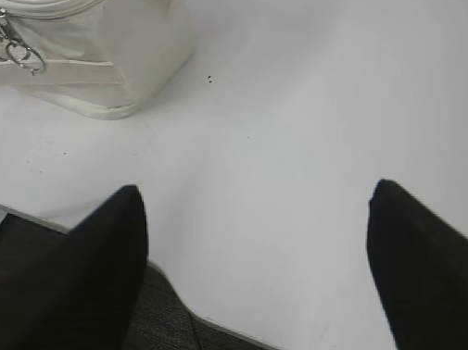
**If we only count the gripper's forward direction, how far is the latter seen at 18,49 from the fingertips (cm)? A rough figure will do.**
27cm.

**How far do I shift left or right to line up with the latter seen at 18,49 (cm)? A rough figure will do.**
Left: 19cm.

